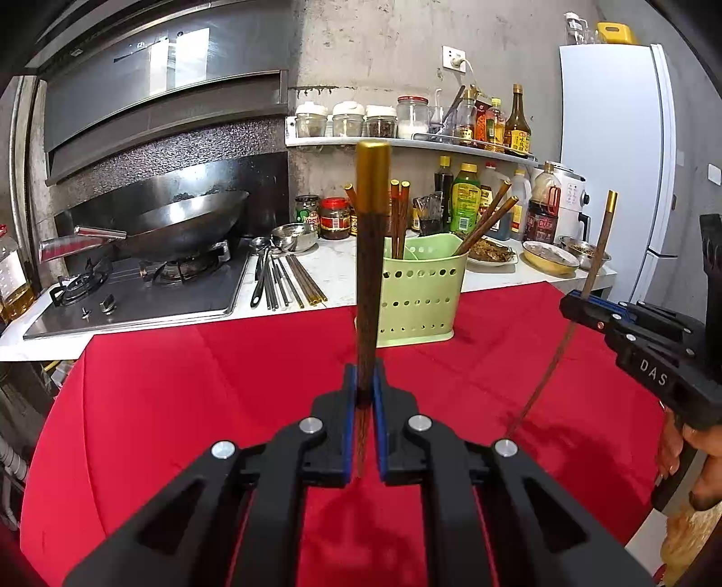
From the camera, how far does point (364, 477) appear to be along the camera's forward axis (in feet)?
0.706

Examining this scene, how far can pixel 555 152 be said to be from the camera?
834 mm

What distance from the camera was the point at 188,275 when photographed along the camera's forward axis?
0.533m

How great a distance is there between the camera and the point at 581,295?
0.509ft

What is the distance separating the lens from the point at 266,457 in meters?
0.063

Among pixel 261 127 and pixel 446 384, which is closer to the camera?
pixel 446 384

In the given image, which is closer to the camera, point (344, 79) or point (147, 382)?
point (147, 382)

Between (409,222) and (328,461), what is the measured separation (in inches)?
34.45

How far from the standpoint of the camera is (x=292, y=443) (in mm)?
70

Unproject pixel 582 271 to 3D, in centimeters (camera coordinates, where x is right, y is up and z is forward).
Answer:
(68.8, 10.3, 65.7)

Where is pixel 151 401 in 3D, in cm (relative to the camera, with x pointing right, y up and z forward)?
(-26.2, -12.2, 26.2)

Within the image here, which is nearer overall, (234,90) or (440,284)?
(440,284)

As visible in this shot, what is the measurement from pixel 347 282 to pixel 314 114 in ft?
1.407

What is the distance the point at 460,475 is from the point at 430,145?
761 millimetres

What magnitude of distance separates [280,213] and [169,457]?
2.317 ft

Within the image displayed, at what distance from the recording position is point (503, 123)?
66.3 cm

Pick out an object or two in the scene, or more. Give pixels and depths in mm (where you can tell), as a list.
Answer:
- wok [181,226]: 410 mm
- red cloth [226,398]: 285 mm
- gold cap [373,180]: 54 mm
- fridge [618,172]
- light green perforated utensil holder [422,298]: 347 mm

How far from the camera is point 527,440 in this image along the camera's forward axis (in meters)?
0.235
